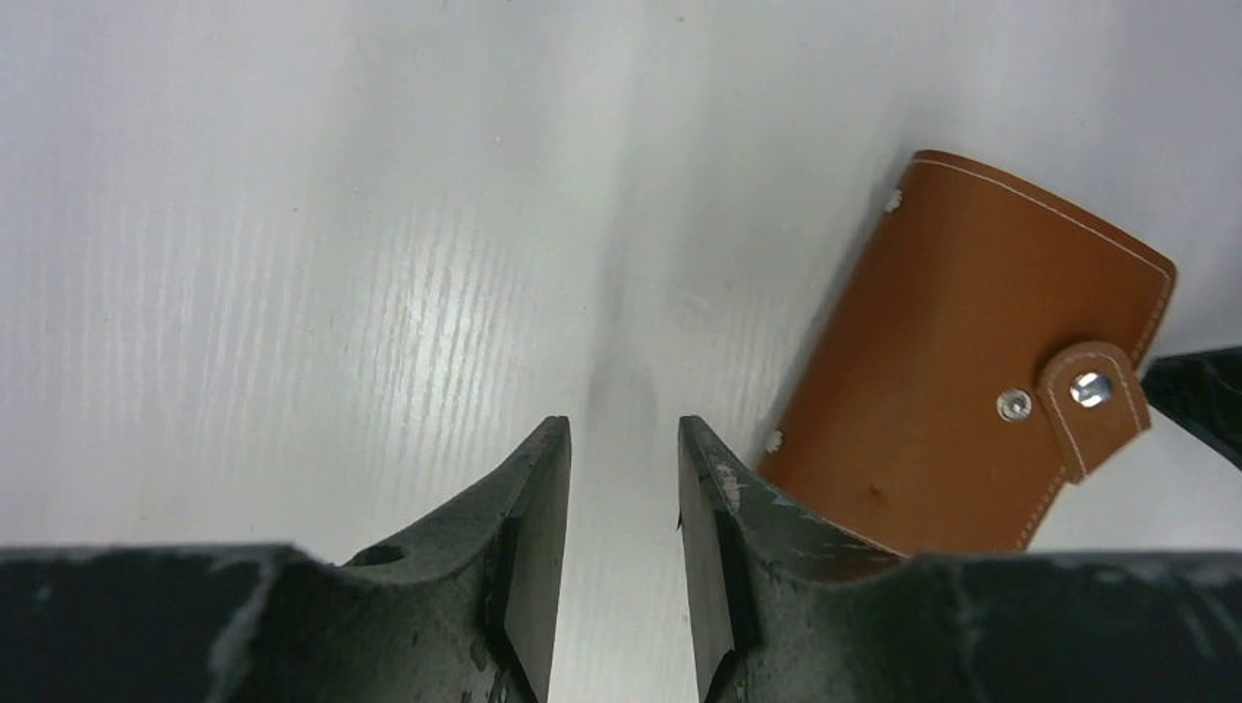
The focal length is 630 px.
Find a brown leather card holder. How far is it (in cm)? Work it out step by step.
Pixel: (968, 402)
Opposite edges: (837, 306), (1119, 446)
Span in the image = sqrt((1119 - 837)^2 + (446 - 306)^2) = 315 px
Actual span: about 8.4 cm
Depth = focal length * actual span / span in the image = 630 * 8.4 / 315 = 16.8 cm
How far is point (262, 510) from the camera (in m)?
0.179
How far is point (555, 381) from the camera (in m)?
0.180
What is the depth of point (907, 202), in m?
0.169
